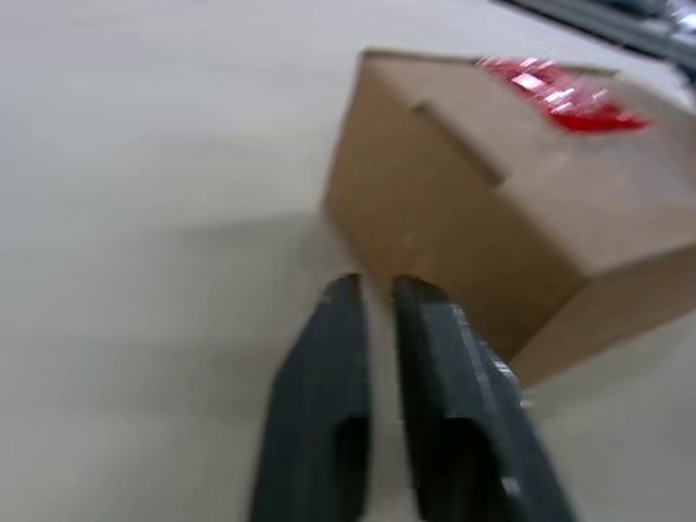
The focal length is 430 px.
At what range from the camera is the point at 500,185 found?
9.5 centimetres

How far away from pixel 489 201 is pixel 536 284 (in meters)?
0.021

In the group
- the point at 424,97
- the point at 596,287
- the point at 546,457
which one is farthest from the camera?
the point at 424,97

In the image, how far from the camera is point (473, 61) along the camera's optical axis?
0.157m

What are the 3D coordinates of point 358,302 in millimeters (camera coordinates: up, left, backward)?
(-7, -2, -79)

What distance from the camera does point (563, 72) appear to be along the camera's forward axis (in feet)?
0.558

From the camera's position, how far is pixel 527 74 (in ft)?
0.525

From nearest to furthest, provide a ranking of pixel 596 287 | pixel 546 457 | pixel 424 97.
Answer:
pixel 546 457, pixel 596 287, pixel 424 97

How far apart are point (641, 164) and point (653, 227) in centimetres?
4.5

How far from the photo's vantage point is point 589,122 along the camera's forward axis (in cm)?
14.2

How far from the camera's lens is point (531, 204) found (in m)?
0.092

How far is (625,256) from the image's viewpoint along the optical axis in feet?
0.289

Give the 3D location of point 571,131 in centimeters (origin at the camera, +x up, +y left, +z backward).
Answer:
(4.3, -7.3, -13.8)

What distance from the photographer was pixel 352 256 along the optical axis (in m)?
0.152

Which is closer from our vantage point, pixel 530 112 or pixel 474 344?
pixel 474 344

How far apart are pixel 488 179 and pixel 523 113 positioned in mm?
53

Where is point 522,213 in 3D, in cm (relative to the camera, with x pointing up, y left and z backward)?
(1.0, -3.7, -9.0)

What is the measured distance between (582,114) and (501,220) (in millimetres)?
78

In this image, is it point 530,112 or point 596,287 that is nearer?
point 596,287

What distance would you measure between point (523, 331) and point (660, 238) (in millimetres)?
41

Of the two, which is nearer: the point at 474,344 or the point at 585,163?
the point at 474,344

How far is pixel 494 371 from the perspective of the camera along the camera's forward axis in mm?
65
